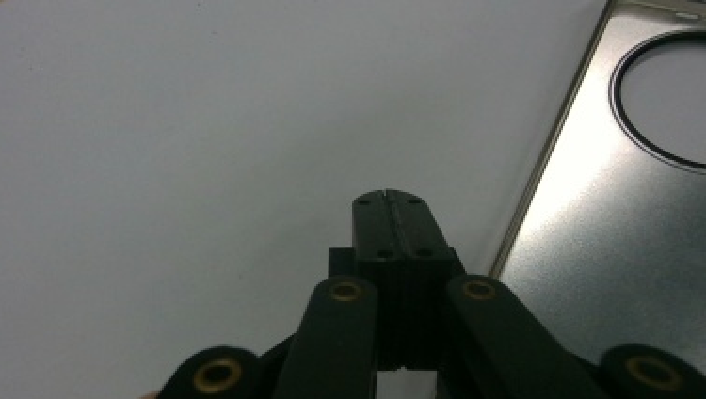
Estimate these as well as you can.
the point at (x=319, y=189) range from camera: 0.146 metres
the point at (x=535, y=128) camera range: 0.143 metres
the case at pixel (x=650, y=215) or the point at (x=200, y=100) farther away: the point at (x=200, y=100)
depth at the point at (x=277, y=100): 0.168 metres
the point at (x=535, y=128) distance from the case at pixel (x=650, y=215): 0.044 metres
the point at (x=44, y=68)/the point at (x=430, y=309) farther from lens: the point at (x=44, y=68)
the point at (x=298, y=168) z distance from camera: 0.152 metres
